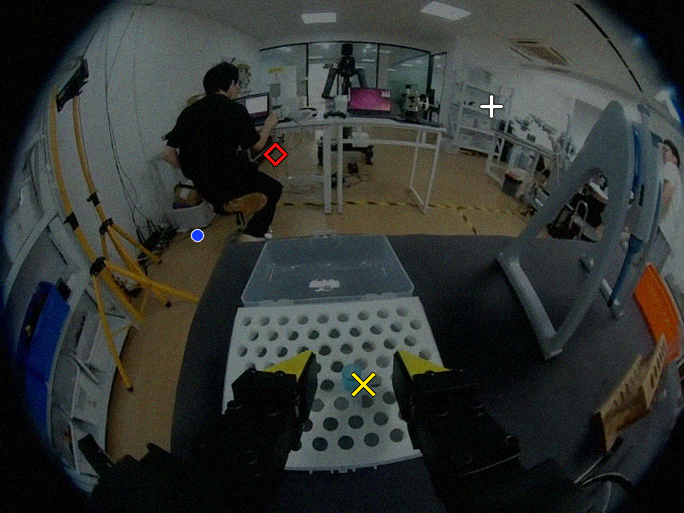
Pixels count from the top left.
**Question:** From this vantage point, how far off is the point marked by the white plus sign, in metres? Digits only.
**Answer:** 2.99

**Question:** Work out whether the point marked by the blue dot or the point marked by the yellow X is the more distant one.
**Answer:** point marked by the blue dot

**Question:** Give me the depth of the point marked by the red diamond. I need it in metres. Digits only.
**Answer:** 3.00

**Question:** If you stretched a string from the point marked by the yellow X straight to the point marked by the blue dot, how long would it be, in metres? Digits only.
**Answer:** 1.98

